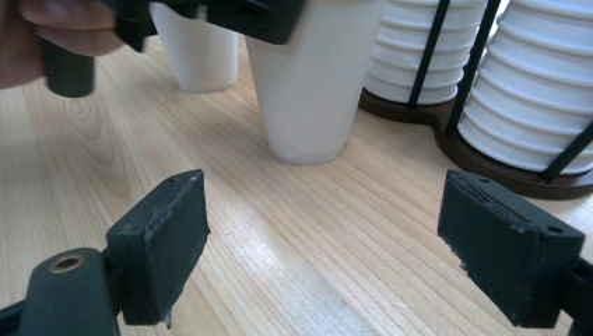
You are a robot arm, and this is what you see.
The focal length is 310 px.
the point at (196, 146) depth estimate (cm): 22.9
far object the point at (95, 188) vs the point at (44, 237): point at (95, 188)
distant one of the point at (41, 119), the point at (534, 270): point at (41, 119)
deeper of the point at (306, 72) and the point at (279, 168): point at (279, 168)
the point at (44, 237)–the point at (306, 72) distance (cm): 17.1
